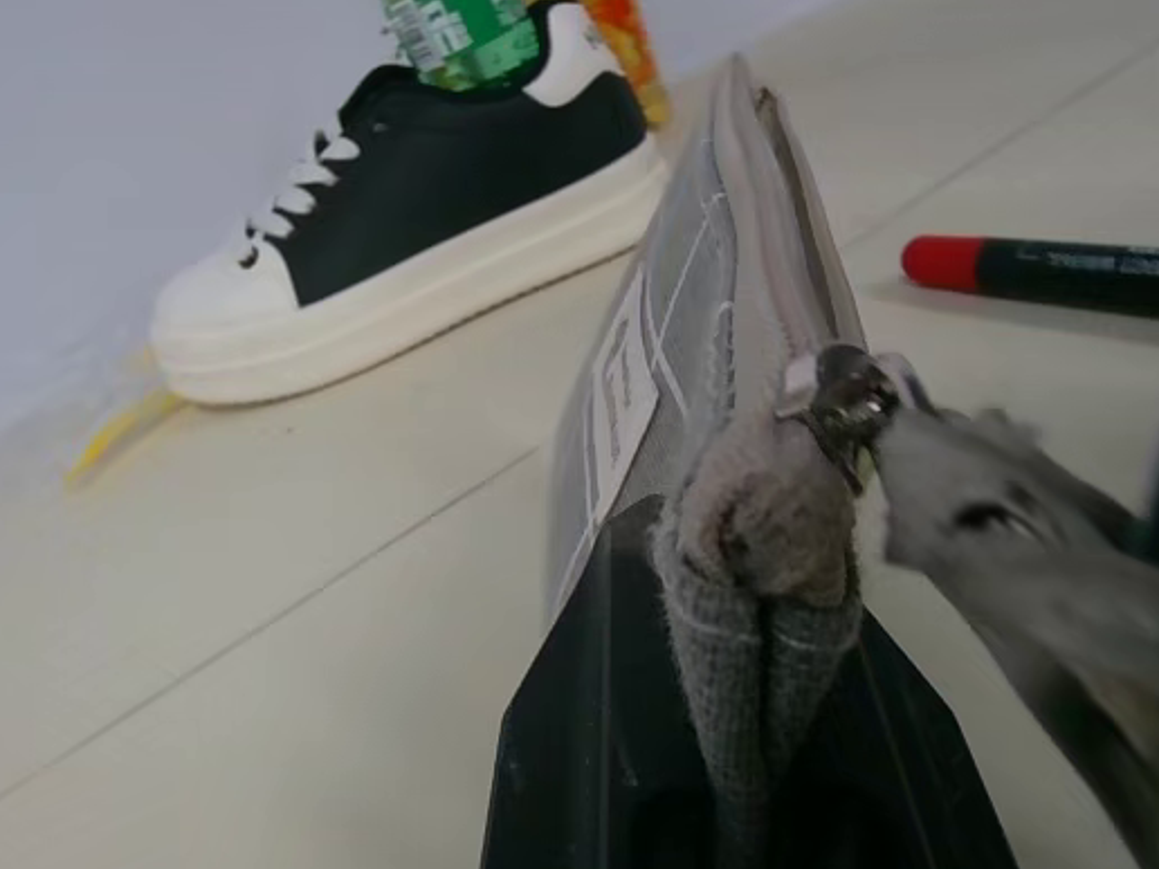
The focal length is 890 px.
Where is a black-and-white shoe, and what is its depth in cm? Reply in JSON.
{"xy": [389, 266], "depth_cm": 39.2}
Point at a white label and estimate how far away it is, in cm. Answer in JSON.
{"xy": [623, 387], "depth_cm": 13.9}
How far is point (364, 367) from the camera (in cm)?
40.3
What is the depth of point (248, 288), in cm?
39.3
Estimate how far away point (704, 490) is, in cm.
6.0
